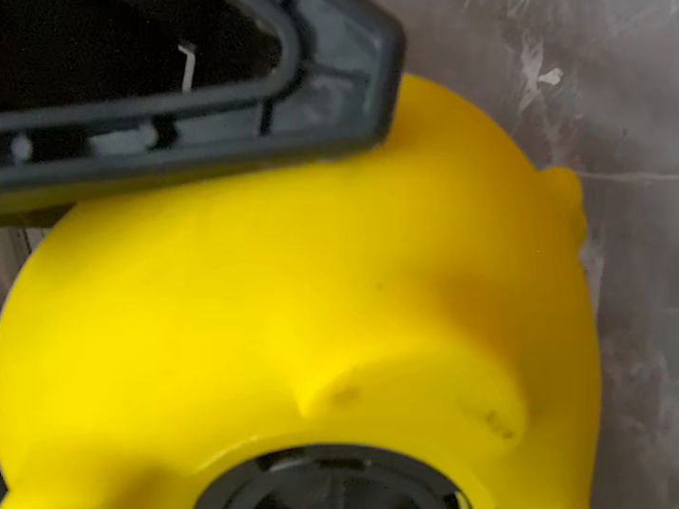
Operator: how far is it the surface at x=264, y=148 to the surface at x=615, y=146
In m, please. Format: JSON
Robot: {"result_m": 0.124}
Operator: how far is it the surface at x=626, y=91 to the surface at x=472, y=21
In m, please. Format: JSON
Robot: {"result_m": 0.073}
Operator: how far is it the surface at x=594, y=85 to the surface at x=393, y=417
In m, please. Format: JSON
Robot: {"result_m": 0.149}
